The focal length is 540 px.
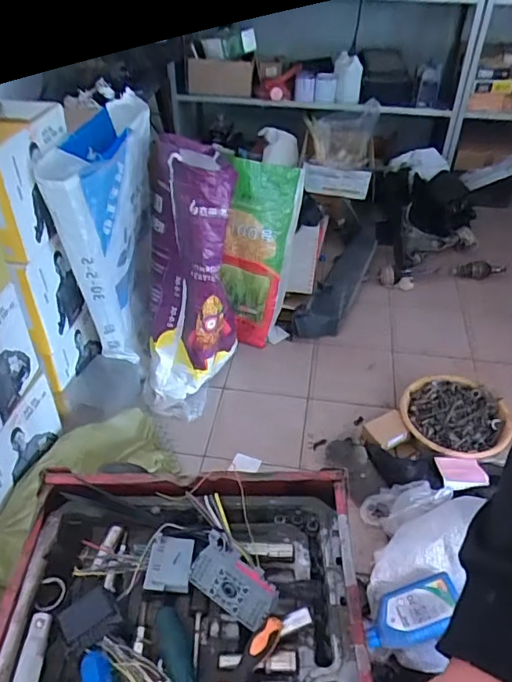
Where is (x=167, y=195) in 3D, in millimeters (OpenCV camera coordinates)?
(-253, -414, 1525)

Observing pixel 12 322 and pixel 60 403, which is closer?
pixel 12 322

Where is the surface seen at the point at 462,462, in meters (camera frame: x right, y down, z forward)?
(0.600, 0.354, 1.557)

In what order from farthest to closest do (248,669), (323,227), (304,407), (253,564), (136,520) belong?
(323,227) → (304,407) → (136,520) → (253,564) → (248,669)

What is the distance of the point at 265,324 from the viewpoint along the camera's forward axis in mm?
2022

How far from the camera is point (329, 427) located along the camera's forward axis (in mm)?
1760

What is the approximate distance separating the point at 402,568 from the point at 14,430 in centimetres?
104.6

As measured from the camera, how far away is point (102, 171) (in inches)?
53.62

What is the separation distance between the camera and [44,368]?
5.042 ft

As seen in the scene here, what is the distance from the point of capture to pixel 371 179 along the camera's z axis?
2.405 meters

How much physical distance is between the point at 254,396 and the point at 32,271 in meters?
0.826

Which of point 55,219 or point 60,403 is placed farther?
point 60,403

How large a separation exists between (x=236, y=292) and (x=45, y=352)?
714 mm

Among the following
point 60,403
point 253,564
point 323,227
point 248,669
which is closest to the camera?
point 248,669

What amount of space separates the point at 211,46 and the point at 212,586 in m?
2.311

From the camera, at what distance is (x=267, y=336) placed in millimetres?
2045

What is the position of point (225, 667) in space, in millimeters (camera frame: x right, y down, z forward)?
(-30, 325, 533)

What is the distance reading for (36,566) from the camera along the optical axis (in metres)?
0.581

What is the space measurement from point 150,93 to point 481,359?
191.4 centimetres

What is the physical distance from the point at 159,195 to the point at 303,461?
0.957m

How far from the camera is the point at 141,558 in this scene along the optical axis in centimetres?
60.2

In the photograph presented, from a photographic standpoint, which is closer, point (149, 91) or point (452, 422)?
point (452, 422)

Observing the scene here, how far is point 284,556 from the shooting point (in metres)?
0.624
